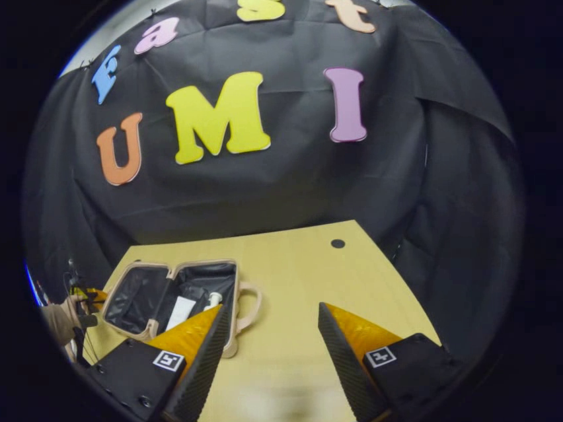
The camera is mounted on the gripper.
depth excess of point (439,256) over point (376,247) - 11 cm.
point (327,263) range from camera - 63 cm.
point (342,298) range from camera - 49 cm.
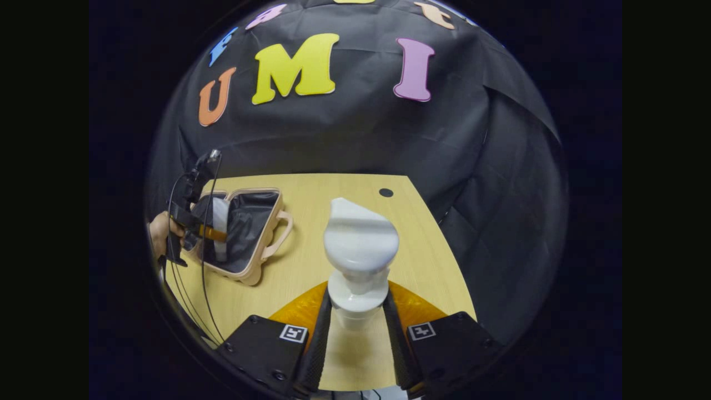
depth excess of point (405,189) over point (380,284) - 55 cm.
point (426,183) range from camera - 78 cm.
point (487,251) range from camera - 68 cm.
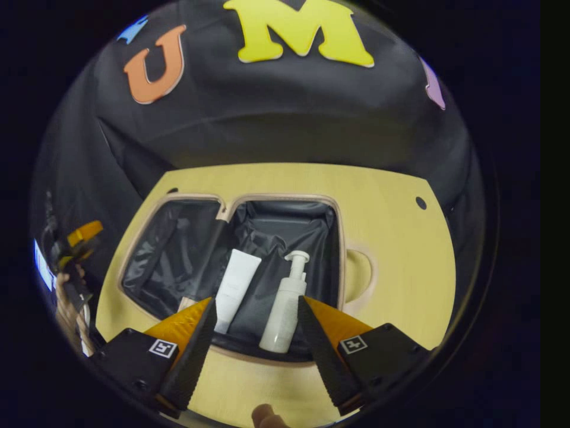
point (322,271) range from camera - 31 cm.
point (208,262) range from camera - 27 cm.
